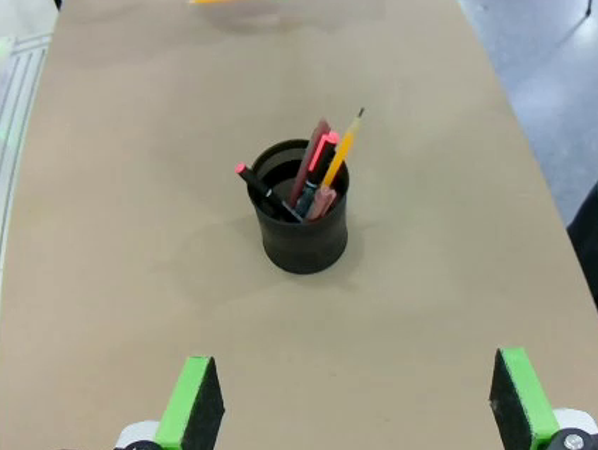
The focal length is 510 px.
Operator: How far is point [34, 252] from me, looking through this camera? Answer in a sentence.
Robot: From the viewpoint of this photo, point [34, 252] is 51.4 cm away.
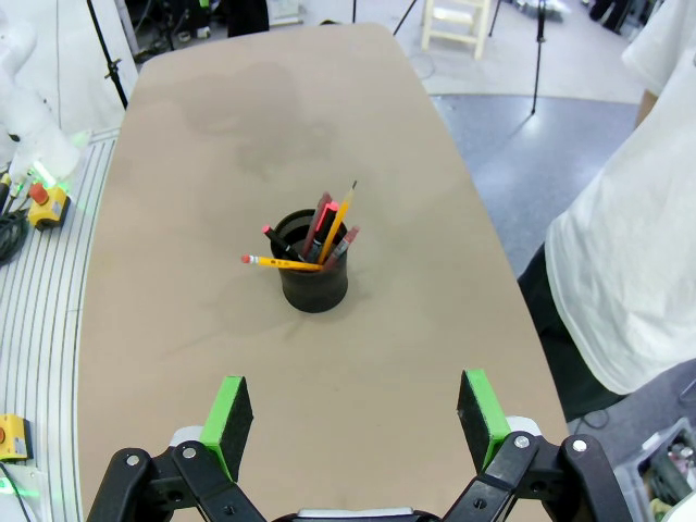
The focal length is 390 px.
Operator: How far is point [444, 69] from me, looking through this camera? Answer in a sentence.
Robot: From the viewpoint of this photo, point [444, 69] is 236.8 cm away.
